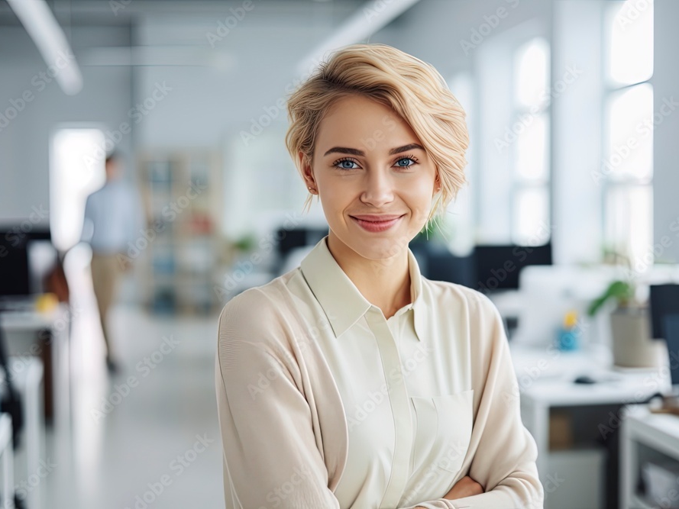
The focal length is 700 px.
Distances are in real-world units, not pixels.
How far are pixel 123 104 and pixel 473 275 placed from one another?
28.5 feet

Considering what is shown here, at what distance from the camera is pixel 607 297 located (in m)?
3.43

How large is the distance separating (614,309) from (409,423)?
99.1 inches

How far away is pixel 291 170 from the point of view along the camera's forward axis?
11.2 meters

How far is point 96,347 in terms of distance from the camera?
8.10m

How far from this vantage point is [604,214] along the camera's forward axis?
239 inches

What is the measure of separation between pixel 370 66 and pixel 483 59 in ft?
23.5

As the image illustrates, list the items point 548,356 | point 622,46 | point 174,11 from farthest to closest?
point 174,11 > point 622,46 > point 548,356

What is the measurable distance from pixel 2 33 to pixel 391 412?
11983mm

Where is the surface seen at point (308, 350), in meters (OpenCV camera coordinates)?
(-0.05, 0.16, 1.17)

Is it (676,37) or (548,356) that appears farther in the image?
(676,37)

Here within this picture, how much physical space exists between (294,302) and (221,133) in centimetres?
995

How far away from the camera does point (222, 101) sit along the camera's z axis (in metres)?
10.8

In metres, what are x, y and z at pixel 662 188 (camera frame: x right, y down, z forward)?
(2.13, -0.44, 4.64)

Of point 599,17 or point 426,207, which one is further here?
point 599,17

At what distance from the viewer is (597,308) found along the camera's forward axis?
3.50 metres

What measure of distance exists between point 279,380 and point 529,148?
6.52 metres

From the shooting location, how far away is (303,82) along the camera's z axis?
4.05 feet

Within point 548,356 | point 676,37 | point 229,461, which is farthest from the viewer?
point 676,37

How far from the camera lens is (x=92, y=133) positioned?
1164 cm

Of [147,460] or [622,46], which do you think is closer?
[147,460]

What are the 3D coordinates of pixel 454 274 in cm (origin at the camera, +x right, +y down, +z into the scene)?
(71, 12, 433)

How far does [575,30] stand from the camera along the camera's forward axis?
5927 millimetres
